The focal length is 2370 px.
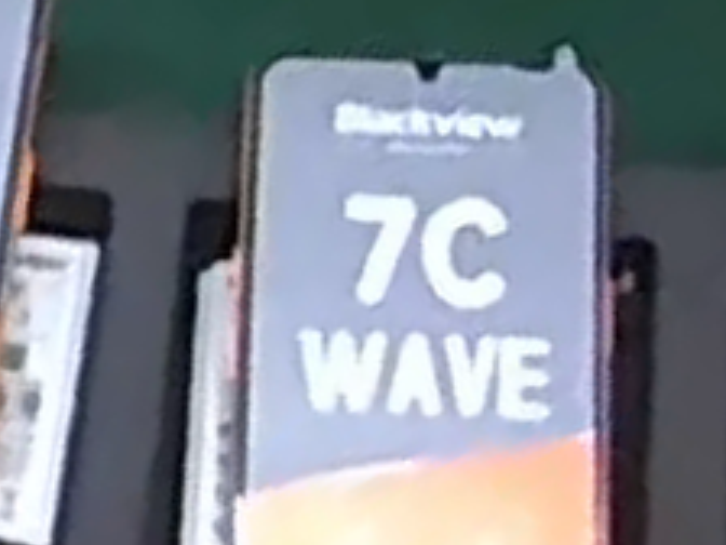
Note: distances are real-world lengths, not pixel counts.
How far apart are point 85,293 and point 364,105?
0.072m

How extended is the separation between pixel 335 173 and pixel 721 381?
0.090 meters

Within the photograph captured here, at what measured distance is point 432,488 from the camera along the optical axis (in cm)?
47.6

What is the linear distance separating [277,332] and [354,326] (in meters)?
0.016

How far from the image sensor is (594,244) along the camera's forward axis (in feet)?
1.637

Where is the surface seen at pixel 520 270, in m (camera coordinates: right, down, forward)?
(0.032, 0.000, 0.495)

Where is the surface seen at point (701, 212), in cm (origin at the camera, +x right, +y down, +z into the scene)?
(7.1, -1.2, 51.7)

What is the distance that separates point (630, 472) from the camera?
1.595 ft

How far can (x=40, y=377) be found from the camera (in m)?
0.506

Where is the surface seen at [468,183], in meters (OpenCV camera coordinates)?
(0.022, -0.018, 0.499)

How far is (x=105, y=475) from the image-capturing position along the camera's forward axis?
48.9cm

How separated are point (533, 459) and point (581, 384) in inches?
0.79

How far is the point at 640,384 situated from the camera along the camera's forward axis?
1.625ft

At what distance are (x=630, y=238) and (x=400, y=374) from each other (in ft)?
0.196

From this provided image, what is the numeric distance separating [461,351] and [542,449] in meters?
0.027

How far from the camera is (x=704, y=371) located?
50.0cm

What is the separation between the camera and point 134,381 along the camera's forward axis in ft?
1.636

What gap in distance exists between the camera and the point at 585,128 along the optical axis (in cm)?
50.7
